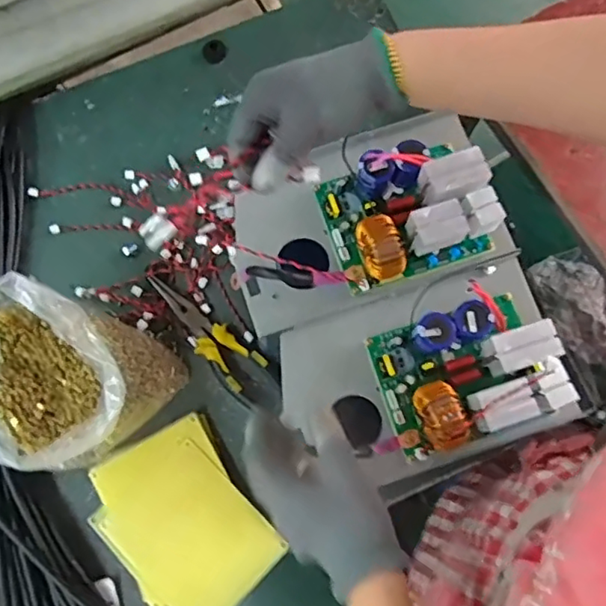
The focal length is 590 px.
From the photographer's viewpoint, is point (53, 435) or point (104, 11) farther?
point (104, 11)

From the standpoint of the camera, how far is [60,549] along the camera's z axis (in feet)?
1.945

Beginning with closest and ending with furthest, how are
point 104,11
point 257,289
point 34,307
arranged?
1. point 34,307
2. point 257,289
3. point 104,11

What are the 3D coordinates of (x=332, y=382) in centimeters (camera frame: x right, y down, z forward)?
(2.9, 7.7, 57.1)

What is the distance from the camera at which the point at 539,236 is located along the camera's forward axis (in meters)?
1.095

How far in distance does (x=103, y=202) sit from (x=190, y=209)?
103 mm

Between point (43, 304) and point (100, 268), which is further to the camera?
point (100, 268)

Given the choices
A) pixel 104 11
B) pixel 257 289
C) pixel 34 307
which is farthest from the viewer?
pixel 104 11

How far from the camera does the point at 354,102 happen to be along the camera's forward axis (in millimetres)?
392

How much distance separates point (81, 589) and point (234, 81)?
59.9 cm

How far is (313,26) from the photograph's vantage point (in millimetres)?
753

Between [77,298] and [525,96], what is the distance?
0.504 m

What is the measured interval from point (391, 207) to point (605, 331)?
62.5 centimetres

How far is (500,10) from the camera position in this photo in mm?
1855

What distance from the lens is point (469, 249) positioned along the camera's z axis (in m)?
0.589

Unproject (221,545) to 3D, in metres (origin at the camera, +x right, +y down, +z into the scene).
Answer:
(-0.084, 0.247, 0.604)

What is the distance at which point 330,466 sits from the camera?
408 millimetres

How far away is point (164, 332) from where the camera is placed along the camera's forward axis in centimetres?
66.4

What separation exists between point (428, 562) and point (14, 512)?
0.438 meters

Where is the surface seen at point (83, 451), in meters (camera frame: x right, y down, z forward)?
(-0.193, 0.131, 0.520)

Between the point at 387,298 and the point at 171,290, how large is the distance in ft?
0.815

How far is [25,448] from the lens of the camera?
1.760ft
